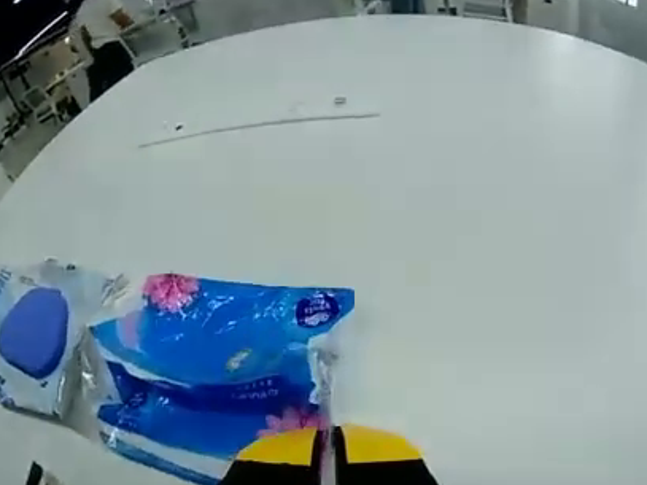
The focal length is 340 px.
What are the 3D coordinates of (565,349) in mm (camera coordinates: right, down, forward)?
(124, 51, 133)

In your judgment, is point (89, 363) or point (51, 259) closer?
point (89, 363)

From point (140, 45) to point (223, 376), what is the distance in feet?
11.284

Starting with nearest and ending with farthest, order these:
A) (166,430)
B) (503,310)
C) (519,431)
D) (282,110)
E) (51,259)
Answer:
(519,431) < (166,430) < (503,310) < (51,259) < (282,110)

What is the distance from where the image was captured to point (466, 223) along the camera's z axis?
199 millimetres

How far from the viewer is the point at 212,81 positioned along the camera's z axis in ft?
1.621

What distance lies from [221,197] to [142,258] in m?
0.078

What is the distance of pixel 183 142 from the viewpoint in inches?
13.67

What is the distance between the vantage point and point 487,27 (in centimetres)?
57.5

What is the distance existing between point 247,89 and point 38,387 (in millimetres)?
418

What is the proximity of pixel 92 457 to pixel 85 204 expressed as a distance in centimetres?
28.6

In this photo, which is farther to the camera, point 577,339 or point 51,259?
point 51,259

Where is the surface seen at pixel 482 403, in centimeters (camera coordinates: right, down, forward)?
(7.2, 7.0, 12.7)

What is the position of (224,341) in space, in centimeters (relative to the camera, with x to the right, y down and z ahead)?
(-5.1, 5.0, 16.3)

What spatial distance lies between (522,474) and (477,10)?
3202 mm

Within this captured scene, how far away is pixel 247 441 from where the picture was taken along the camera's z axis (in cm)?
12.8

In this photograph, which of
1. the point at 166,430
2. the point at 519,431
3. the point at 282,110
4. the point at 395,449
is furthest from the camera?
the point at 282,110

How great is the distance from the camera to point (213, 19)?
2.827 ft

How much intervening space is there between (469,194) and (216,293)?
0.580ft

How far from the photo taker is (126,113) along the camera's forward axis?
1.659 feet

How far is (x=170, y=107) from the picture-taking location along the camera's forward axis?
0.452m

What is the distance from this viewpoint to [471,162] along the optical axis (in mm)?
240

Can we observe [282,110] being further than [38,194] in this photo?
No
